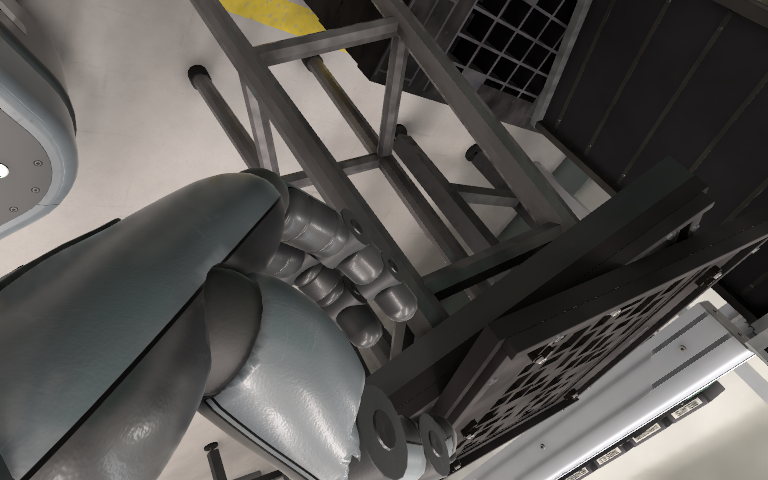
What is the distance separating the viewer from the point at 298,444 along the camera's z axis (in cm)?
9.0

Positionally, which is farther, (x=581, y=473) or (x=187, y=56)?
(x=581, y=473)

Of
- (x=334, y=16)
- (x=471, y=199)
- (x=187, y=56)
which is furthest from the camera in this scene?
(x=471, y=199)

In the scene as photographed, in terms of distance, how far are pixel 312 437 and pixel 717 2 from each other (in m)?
0.679

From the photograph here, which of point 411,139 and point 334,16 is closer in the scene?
point 334,16

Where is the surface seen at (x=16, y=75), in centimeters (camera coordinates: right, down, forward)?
(-37.8, -16.9, 46.8)

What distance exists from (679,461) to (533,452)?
2.881ft

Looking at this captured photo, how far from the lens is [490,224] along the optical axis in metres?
1.736

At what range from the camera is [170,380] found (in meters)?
0.066

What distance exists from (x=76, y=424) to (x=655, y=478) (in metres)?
1.776

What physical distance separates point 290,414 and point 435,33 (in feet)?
2.028

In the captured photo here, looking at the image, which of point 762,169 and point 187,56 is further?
point 187,56

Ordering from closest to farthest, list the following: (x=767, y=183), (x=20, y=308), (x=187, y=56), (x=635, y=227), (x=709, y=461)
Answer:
(x=20, y=308), (x=635, y=227), (x=767, y=183), (x=187, y=56), (x=709, y=461)

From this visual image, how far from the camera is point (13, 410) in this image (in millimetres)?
51

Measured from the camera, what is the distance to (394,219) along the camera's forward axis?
140.1 cm

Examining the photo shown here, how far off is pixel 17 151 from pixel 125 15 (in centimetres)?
29.3

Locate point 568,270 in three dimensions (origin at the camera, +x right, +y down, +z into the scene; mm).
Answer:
(107, 18, 264)

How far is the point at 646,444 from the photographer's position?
1.436 meters

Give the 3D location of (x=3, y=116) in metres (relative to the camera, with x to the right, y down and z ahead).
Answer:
(-0.392, -0.127, 0.468)

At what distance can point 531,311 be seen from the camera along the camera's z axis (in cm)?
21.8

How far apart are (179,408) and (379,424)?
0.052m

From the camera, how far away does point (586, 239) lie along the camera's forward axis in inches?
10.45

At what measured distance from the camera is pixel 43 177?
53.4 centimetres
